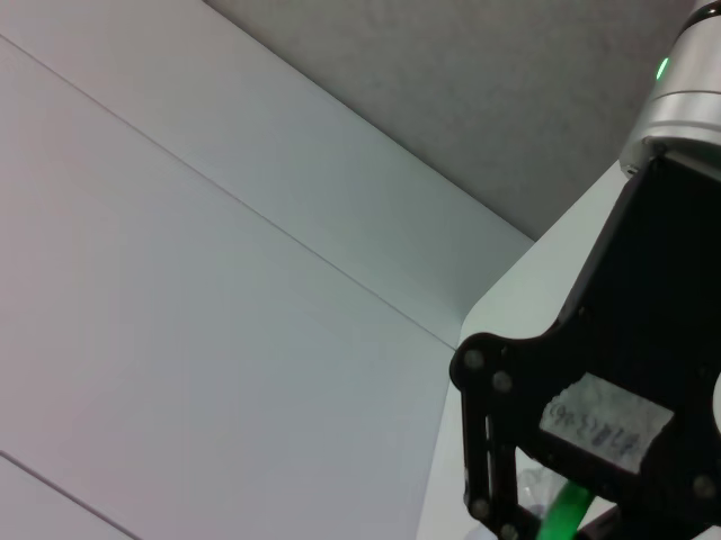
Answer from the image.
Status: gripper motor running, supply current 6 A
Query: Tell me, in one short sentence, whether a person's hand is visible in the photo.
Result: No, there is no person's hand in view.
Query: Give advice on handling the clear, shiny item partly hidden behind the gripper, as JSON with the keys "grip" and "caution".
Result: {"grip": "Close the fingers gently and slowly around it", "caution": "It is see-through and mostly hidden, so get a clearer view before grasping"}
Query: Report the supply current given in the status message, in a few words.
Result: 6 A
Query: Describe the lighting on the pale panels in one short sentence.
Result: The pale panels are lit softly and fairly evenly, without harsh shadows.
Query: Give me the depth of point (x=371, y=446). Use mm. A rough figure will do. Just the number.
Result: 637
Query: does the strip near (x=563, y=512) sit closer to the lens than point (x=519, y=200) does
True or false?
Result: True
